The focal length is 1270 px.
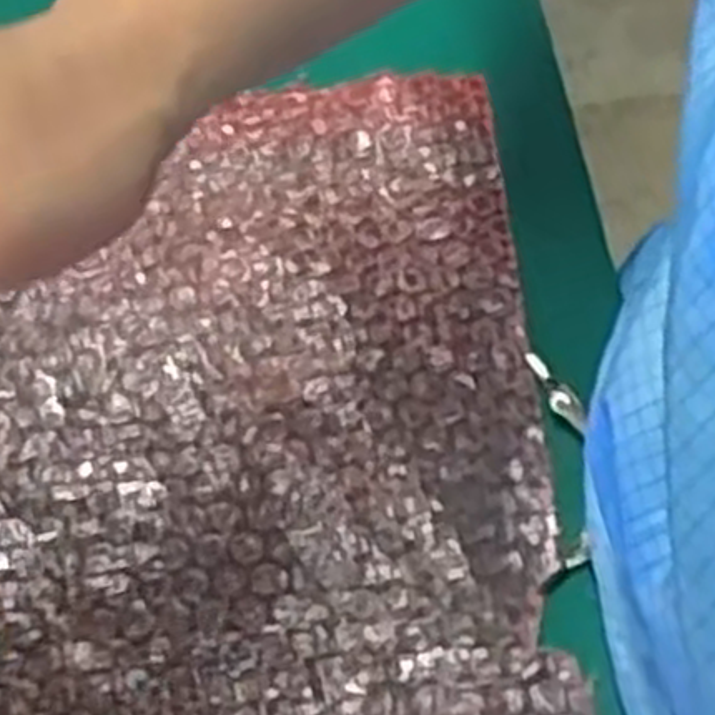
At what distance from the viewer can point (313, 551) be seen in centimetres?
40.4

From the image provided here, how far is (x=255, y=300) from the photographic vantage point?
1.444ft

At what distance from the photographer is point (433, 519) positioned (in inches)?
16.09

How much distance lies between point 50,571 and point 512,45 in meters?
0.252

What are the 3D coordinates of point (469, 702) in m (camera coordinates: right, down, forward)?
(0.032, 0.099, 0.387)

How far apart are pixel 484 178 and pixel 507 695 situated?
0.579 feet

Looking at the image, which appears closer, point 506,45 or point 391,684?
point 391,684

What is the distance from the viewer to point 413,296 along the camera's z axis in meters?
0.441

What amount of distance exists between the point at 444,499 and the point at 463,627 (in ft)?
0.128

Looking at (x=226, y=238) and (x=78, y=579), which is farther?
(x=226, y=238)

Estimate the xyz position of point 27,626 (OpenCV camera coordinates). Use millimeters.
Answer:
(-102, 81, 397)

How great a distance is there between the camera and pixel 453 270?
44.5 centimetres

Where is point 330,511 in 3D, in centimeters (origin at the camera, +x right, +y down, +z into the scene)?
(-0.9, 4.8, 40.9)

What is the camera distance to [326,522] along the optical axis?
408mm

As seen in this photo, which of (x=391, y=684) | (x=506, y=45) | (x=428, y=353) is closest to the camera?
(x=391, y=684)

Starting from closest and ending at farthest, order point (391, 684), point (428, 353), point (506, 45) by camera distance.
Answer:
point (391, 684)
point (428, 353)
point (506, 45)

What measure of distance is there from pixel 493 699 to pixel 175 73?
221 millimetres

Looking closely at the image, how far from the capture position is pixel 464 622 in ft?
1.302

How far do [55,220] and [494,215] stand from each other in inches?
9.84

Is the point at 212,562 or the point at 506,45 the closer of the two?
the point at 212,562

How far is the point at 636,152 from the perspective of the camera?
1.395 m

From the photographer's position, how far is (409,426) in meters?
0.418

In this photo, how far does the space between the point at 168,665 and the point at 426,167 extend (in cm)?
19.4
